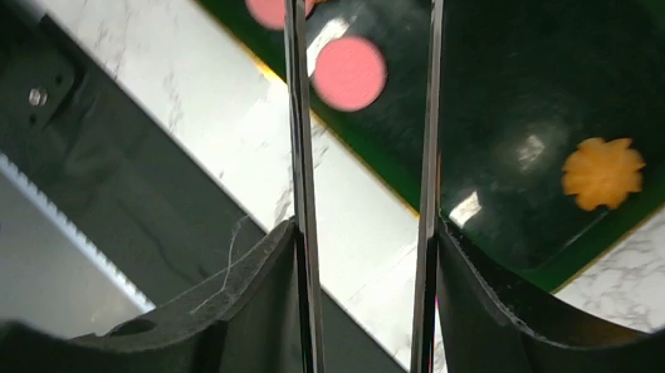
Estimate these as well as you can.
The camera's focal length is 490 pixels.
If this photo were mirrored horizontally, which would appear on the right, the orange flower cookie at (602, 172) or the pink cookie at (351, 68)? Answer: the pink cookie
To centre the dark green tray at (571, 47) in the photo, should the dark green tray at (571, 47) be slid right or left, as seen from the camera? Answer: left
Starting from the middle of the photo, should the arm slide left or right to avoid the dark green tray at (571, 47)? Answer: left
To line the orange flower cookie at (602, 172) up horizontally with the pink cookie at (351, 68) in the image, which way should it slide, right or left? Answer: left
